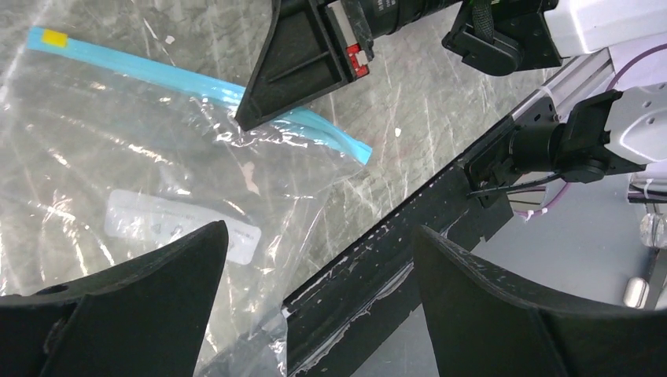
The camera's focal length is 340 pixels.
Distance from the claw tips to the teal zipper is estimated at 0.136 m.
